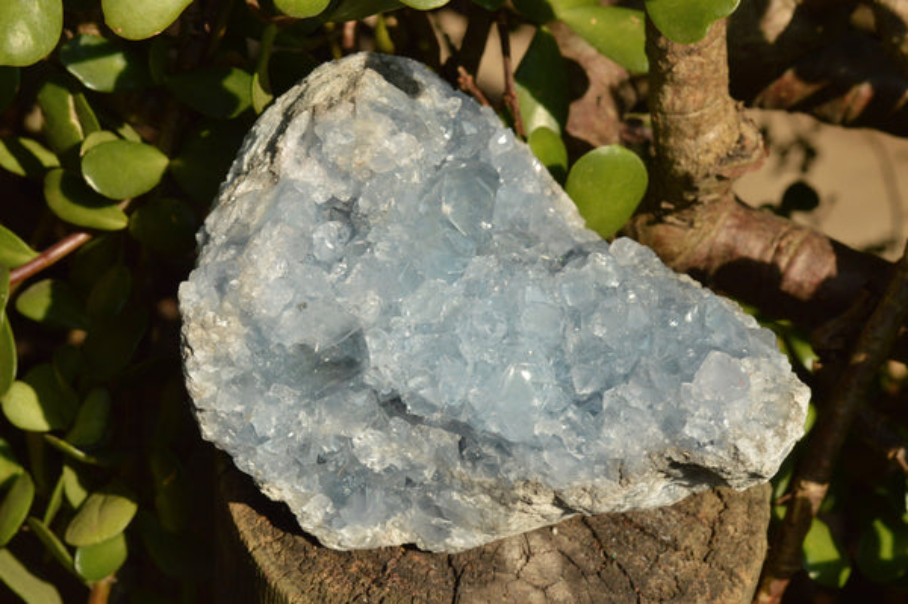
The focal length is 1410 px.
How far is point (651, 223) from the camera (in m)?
0.389
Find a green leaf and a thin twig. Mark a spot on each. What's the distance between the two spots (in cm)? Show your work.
Green leaf: pixel (542, 85), depth ≈ 36.1 cm
Thin twig: pixel (509, 76), depth ≈ 35.8 cm
Difference across the image ≈ 0.9 cm
Depth difference = 36.1 − 35.8 = 0.3 cm
Distance = √(difference across the image² + depth difference²) = √(0.9² + 0.3²) = 0.9 cm
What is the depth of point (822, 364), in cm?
38.1
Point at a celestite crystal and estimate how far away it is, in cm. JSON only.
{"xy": [453, 332], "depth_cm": 29.6}
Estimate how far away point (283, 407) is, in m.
0.298
